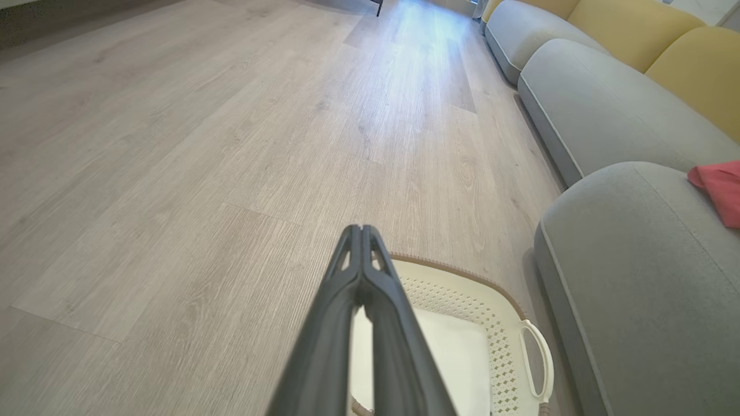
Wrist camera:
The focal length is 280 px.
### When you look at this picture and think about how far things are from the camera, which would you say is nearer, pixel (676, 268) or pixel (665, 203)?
Pixel (676, 268), it seems.

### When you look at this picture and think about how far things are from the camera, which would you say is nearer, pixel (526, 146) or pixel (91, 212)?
Pixel (91, 212), it seems.

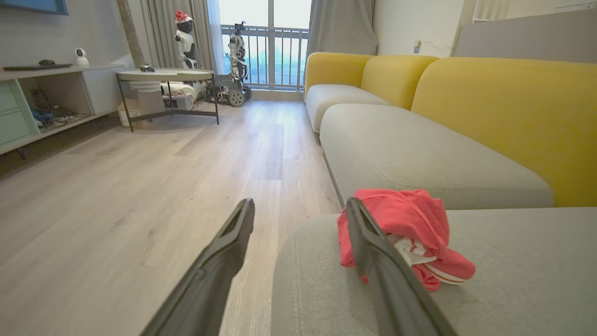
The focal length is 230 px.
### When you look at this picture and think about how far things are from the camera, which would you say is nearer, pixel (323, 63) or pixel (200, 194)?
Pixel (200, 194), it seems.

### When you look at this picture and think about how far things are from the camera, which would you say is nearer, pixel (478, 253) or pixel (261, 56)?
Pixel (478, 253), it seems.

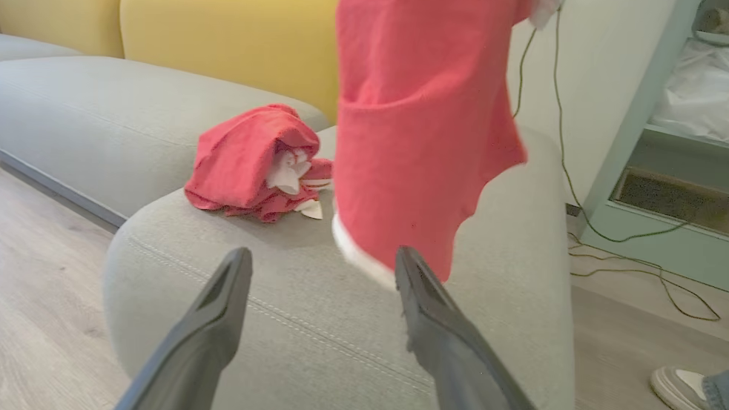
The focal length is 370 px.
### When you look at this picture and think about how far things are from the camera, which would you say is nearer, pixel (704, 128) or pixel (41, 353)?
Pixel (41, 353), it seems.

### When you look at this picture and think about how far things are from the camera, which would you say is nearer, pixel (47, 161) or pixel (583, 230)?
Pixel (47, 161), it seems.

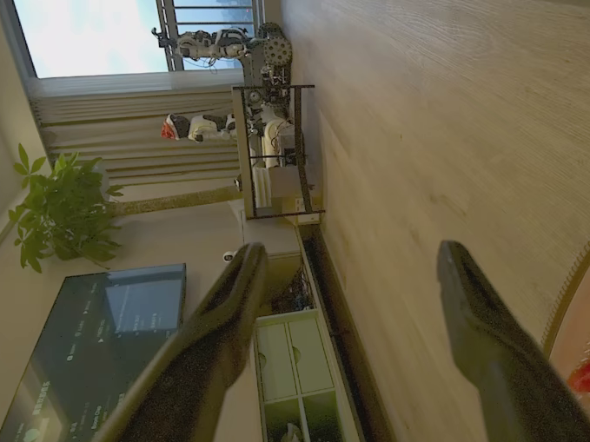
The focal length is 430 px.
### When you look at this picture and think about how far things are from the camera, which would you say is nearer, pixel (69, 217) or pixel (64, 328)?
Pixel (64, 328), it seems.

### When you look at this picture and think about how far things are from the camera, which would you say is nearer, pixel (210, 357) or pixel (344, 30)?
Pixel (210, 357), it seems.

